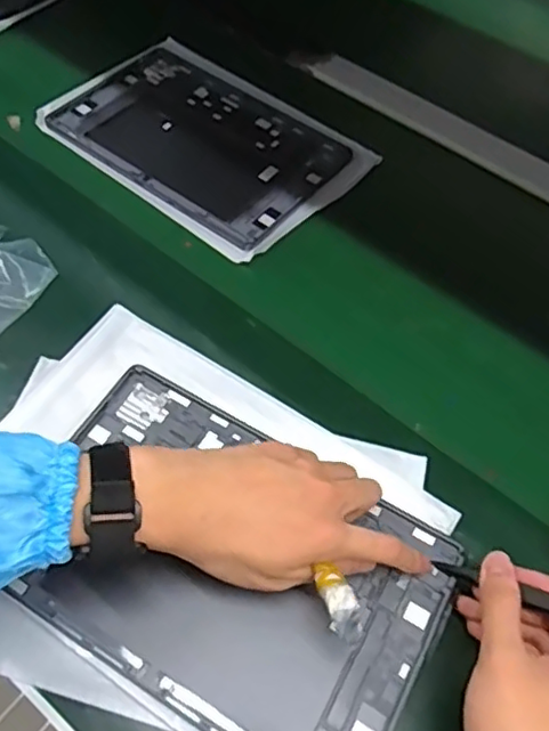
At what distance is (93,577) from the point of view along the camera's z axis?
15.30 inches

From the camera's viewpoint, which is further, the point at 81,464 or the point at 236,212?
the point at 236,212

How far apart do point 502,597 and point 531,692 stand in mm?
51

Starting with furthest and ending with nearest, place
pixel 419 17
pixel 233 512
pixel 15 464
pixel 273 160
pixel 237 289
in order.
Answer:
pixel 419 17 → pixel 273 160 → pixel 237 289 → pixel 233 512 → pixel 15 464

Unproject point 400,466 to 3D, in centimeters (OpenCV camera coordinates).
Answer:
(8.5, 6.9, 45.5)

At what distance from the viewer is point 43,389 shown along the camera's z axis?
463 mm

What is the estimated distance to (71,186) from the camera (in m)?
0.581

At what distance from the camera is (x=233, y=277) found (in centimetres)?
54.7

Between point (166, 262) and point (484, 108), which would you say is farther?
point (484, 108)

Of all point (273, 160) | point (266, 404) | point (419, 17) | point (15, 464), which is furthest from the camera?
point (419, 17)

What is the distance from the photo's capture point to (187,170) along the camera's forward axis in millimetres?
615

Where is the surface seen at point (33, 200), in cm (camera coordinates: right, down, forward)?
(-20.8, -14.3, 56.3)

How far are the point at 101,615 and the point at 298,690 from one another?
12.0 centimetres

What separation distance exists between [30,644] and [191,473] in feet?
0.477

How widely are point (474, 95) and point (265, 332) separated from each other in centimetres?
96.9

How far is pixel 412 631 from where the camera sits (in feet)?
1.298

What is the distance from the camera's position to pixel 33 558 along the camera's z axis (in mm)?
313

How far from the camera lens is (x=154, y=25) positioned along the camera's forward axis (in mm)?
843

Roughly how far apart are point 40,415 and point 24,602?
122 millimetres

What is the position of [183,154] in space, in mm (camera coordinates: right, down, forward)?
(-87, -201, 624)

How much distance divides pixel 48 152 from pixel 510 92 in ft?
3.123

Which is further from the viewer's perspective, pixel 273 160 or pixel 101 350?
pixel 273 160

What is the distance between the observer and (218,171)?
61.5 cm
